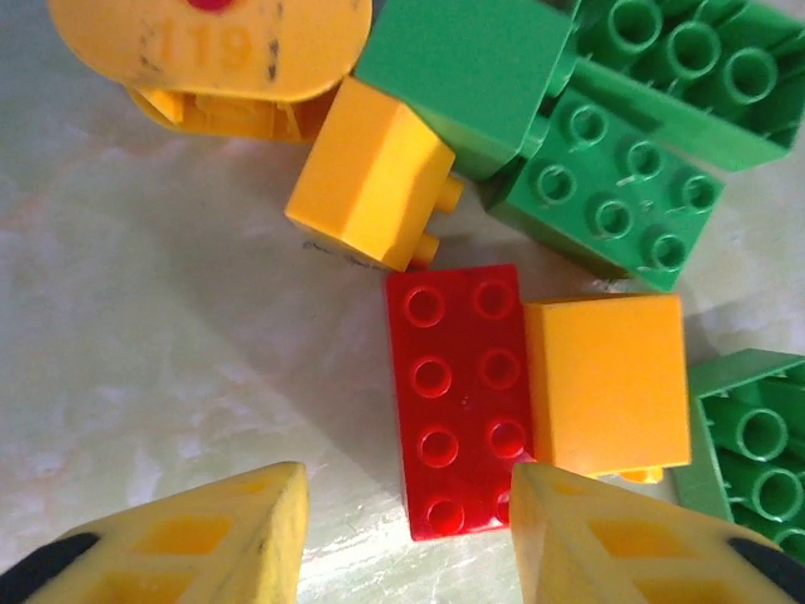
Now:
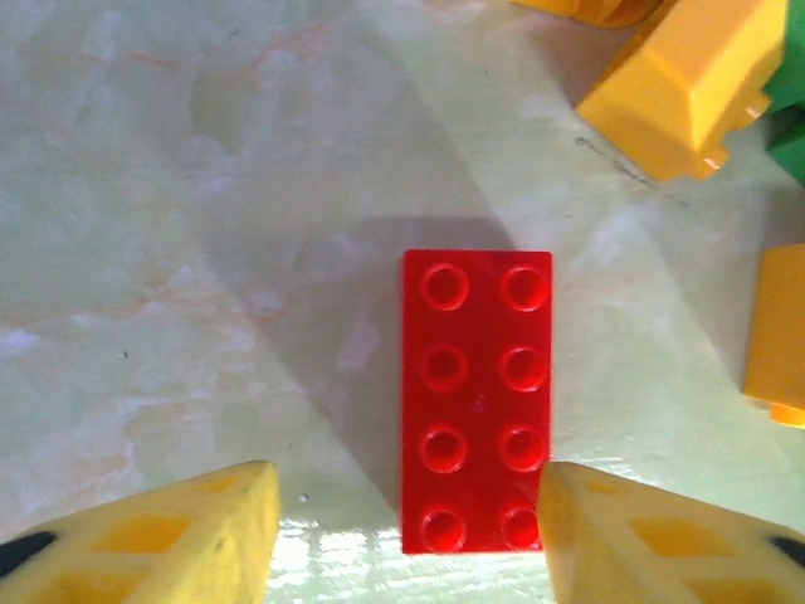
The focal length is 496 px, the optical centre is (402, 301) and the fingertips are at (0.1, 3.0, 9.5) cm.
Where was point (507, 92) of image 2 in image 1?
[227, 218]
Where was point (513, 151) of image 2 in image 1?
[244, 271]
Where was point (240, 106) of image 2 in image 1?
out of view
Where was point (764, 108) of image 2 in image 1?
[461, 187]
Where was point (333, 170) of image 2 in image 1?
[81, 327]
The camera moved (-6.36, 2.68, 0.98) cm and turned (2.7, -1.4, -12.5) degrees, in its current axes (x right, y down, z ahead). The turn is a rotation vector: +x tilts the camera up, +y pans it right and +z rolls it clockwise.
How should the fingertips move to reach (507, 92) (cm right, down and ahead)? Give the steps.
In image 1: (227, 218)
Lens distortion: small
Without the rotation = (227, 218) rotated by (-2.7, 1.4, 12.5) degrees = (261, 208)
Parallax in x = 261 - 507 = -246 px
Pixels from centre = 261 - 402 = -141 px
Depth = (focal length * move right - pixels from centre * move ahead) / parallax = (496 * (-6.36) - (-141) * 0.98) / (-246) = (-3154.56 - (-138.18)) / (-246) = -3016.38 / (-246) = 12.3 cm
Right of the camera = (x - centre x) * depth / focal length = (507 - 402) * 12.3 / 496 = 2.6 cm
Down from the camera = (y - centre y) * depth / focal length = (92 - 301) * 12.3 / 496 = -5.2 cm
From the fingertips = (right, down, depth) - fingertips = (2.6, -5.2, 12.3) - (0.1, 3.0, 9.5) = (2.5, -8.2, 2.8) cm
Between the fingers? no
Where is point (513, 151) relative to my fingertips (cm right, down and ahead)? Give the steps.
In image 1: (244, 271)
Lens distortion: small
Without the rotation = (244, 271) rotated by (-2.7, 1.4, 12.5) degrees = (265, 263)
Parallax in x = 265 - 513 = -248 px
Pixels from centre = 265 - 402 = -137 px
Depth = (focal length * move right - pixels from centre * move ahead) / parallax = (496 * (-6.36) - (-137) * 0.98) / (-248) = (-3154.56 - (-134.26)) / (-248) = -3020.3 / (-248) = 12.2 cm
Right of the camera = (x - centre x) * depth / focal length = (513 - 402) * 12.2 / 496 = 2.7 cm
Down from the camera = (y - centre y) * depth / focal length = (151 - 301) * 12.2 / 496 = -3.7 cm
From the fingertips = (right, down, depth) - fingertips = (2.7, -3.7, 12.2) - (0.1, 3.0, 9.5) = (2.6, -6.7, 2.7) cm
Between the fingers? no
